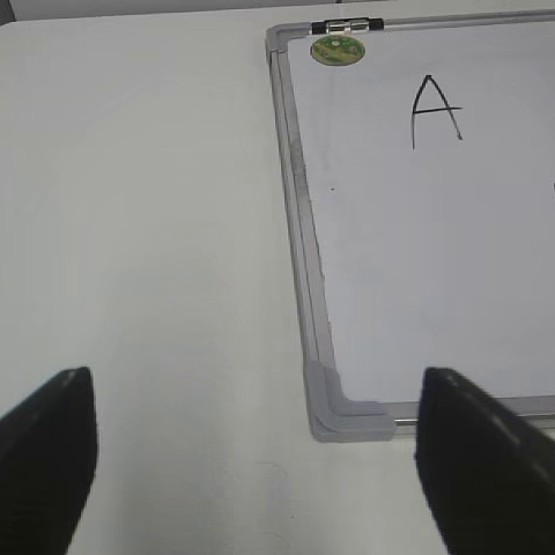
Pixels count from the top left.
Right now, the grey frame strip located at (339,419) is 24.7 centimeters from the gripper tips.
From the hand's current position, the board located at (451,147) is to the right.
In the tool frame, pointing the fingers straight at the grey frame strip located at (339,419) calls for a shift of 6.0 centimeters right and 14.2 centimeters down.
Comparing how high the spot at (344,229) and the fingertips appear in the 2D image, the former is higher.
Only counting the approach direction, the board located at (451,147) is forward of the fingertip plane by 40.1 centimeters.
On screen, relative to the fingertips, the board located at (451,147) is higher.
